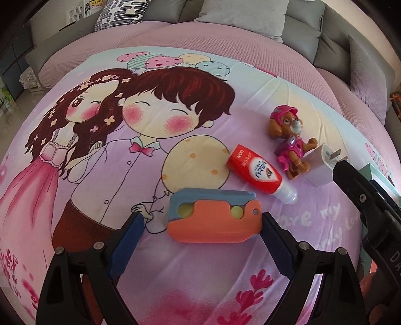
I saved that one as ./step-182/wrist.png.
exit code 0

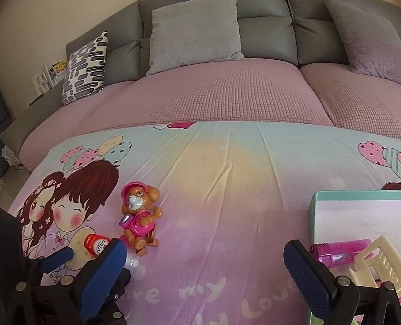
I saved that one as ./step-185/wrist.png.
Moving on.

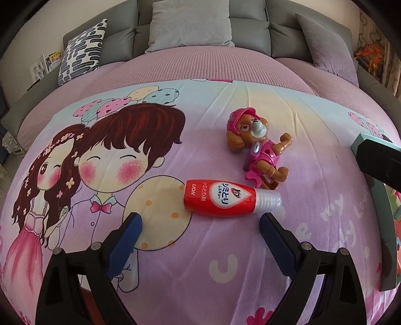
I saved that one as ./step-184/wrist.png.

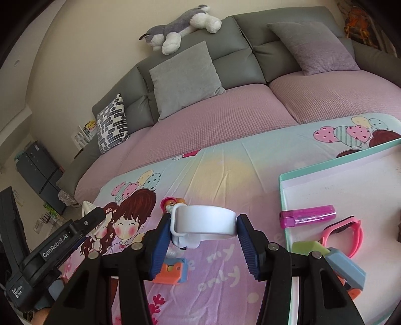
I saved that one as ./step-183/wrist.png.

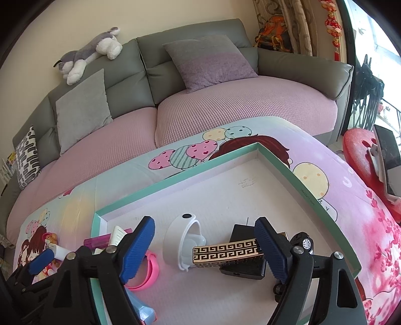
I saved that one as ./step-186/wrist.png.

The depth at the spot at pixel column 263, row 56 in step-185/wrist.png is 686 mm.
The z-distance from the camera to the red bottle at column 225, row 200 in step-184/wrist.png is 103 mm.
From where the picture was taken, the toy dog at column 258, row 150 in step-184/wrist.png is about 116 mm away.
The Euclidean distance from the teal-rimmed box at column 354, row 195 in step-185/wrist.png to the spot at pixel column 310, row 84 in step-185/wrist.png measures 523 mm.
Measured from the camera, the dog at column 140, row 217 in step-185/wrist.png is 182 mm away.
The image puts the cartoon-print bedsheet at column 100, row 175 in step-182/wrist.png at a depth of 126 mm.
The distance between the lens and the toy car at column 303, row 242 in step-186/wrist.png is 110 mm.
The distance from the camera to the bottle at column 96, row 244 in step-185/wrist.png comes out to 173 mm.
